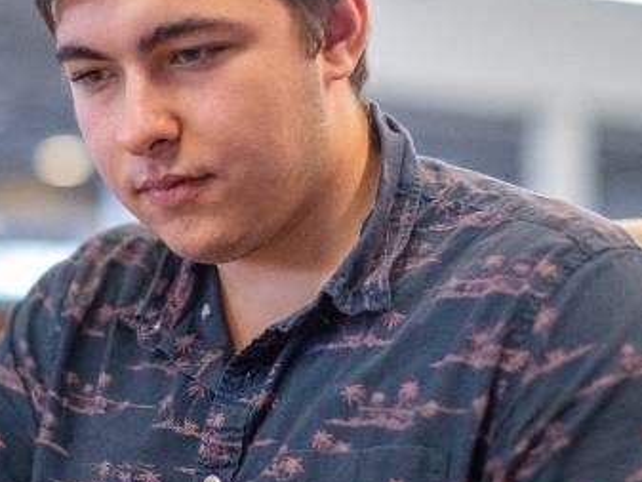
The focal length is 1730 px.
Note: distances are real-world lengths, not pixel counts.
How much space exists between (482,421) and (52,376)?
1.47ft

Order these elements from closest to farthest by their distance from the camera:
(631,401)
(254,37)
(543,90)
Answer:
(631,401), (254,37), (543,90)

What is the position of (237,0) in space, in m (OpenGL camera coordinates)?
(-0.06, 0.18, -1.30)

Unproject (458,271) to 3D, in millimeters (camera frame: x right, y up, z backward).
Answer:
(98, -22, -1252)

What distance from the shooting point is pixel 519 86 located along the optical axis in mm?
9586

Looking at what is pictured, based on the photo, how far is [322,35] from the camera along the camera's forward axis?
4.50 feet

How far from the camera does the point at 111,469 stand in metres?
1.38

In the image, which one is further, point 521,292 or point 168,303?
point 168,303

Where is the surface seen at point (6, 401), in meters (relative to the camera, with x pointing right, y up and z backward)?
(-0.28, -0.14, -1.52)

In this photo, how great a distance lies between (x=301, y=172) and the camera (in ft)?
4.37

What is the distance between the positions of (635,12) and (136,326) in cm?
837

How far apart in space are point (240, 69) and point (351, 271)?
0.56 feet

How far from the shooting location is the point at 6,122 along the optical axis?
51.6ft

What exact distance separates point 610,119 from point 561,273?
392 inches

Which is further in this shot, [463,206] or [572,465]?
[463,206]

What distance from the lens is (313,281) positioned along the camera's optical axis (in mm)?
1369

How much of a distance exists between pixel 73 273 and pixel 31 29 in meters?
10.2

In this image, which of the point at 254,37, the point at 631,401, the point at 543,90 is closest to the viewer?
the point at 631,401

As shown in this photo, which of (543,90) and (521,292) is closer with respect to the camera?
(521,292)

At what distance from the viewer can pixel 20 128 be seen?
53.1 feet

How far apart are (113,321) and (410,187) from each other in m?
0.29

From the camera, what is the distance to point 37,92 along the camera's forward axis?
14.0 metres

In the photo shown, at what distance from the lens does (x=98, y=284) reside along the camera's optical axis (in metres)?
1.51
